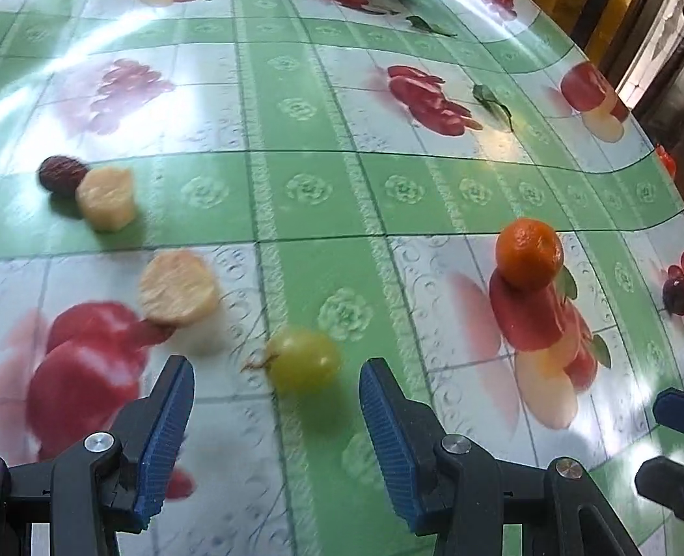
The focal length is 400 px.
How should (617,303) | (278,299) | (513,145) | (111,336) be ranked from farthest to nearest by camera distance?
1. (513,145)
2. (617,303)
3. (278,299)
4. (111,336)

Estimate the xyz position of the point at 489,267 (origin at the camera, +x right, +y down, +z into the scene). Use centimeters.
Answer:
(7.7, -0.5, 19.7)

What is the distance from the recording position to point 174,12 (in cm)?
28.0

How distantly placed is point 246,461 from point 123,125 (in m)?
0.189

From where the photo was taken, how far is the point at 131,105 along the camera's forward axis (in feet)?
0.662

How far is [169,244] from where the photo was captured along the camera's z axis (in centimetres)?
16.0

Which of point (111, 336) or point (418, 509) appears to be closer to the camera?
point (418, 509)

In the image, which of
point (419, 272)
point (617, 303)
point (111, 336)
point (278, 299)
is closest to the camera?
point (111, 336)

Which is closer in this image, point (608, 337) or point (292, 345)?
point (292, 345)

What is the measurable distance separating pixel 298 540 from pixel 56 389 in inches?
4.05

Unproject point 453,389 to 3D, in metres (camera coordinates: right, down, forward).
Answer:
(0.047, 0.045, 0.157)

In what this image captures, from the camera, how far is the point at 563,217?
0.786ft

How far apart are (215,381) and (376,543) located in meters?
0.084

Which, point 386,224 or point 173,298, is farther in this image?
point 386,224

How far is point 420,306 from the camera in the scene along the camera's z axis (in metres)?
0.174

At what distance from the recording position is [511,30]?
1.199ft

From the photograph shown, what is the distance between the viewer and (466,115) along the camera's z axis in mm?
274

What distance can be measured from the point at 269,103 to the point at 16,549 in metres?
0.243

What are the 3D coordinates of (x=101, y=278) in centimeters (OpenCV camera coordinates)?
(-9.9, 0.0, 14.4)

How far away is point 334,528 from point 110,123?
0.231 meters

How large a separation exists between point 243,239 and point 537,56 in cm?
38.2

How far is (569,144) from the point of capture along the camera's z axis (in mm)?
298

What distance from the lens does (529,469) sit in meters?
0.078
